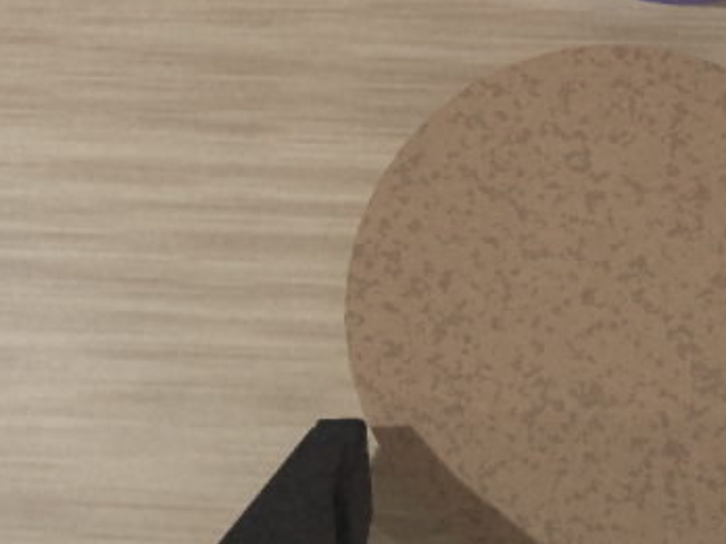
Q1. Measure the sideways offset of the coaster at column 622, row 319 from the jaws. Report lengths in centimetres. Digits only. Use signs: + is right.
A1. -0.3

Q2. Measure the sideways offset of the surface at column 136, row 407 from the jaws. Report lengths in centimetres. Digits only. Use signs: + is right.
A2. -9.0

Q3. Estimate the distance from the camera to the coaster. Report lengths in centimetres. Digits only.
A3. 18.6

Q4. Looking down the gripper's axis, how far ahead of the tips is the surface at column 136, row 407, in centimetres? Digits only.
A4. 1.3

